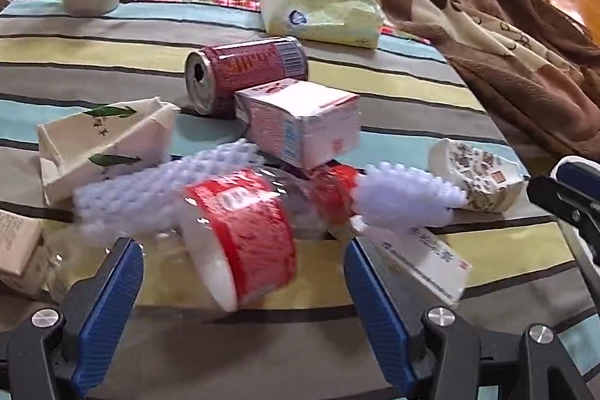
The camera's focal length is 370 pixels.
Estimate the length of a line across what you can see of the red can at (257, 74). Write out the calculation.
Physical span ≈ 9.6 cm
Edge pixels: (185, 85), (307, 68)
Span in pixels = √((307 − 185)² + (85 − 68)²) = 123 px
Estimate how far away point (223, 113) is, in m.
0.273
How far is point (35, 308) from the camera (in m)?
0.152
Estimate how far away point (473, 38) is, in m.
0.695
